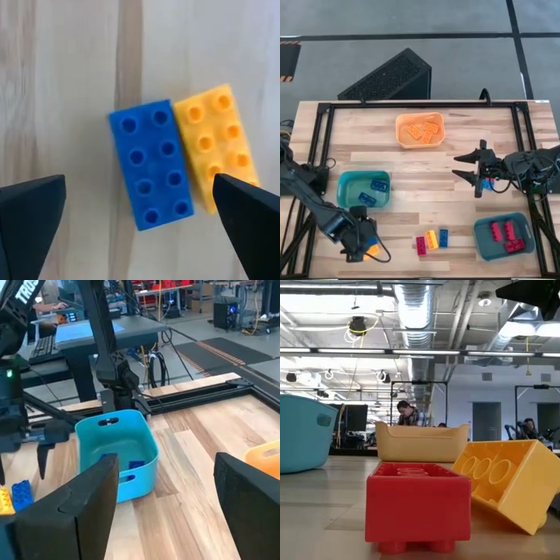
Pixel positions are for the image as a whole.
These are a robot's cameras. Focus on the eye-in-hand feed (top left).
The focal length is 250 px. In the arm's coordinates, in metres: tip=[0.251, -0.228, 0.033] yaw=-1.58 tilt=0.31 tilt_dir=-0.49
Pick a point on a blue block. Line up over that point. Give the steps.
Blue block: pixel (150, 162)
Where the gripper would land: (134, 179)
Offset right in the picture ~ 0.009 m
Offset up in the picture ~ 0.008 m
Picture right, in the arm's axes = (cos(yaw), sin(yaw)) = (cos(-1.58), sin(-1.58)) = (-0.009, -1.000)
Picture up, in the arm's axes = (-sin(yaw), cos(yaw)) = (1.000, -0.009)
Move = offset right * picture right + offset up * picture up = 0.009 * (-0.009, -1.000) + 0.008 * (1.000, -0.009) = (0.008, -0.009) m
Goal = tip + move = (0.251, -0.228) + (0.008, -0.009) = (0.259, -0.237) m
Length of the move = sqrt(0.008**2 + (-0.009)**2) = 0.012 m
Lined up before moving (within 0.02 m)? 0.012 < 0.02, so yes
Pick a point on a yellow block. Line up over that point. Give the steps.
Yellow block: pixel (218, 144)
Where the gripper would land: (134, 179)
Offset right in the picture ~ 0.044 m
Offset up in the picture ~ 0.016 m
Picture right, in the arm's axes = (cos(yaw), sin(yaw)) = (cos(-1.58), sin(-1.58)) = (-0.009, -1.000)
Picture up, in the arm's axes = (-sin(yaw), cos(yaw)) = (1.000, -0.009)
Move = offset right * picture right + offset up * picture up = 0.044 * (-0.009, -1.000) + 0.016 * (1.000, -0.009) = (0.016, -0.044) m
Goal = tip + move = (0.251, -0.228) + (0.016, -0.044) = (0.267, -0.272) m
Length of the move = sqrt(0.016**2 + (-0.044)**2) = 0.047 m
Lined up before moving (within 0.02 m)? 0.047 >= 0.02, so no
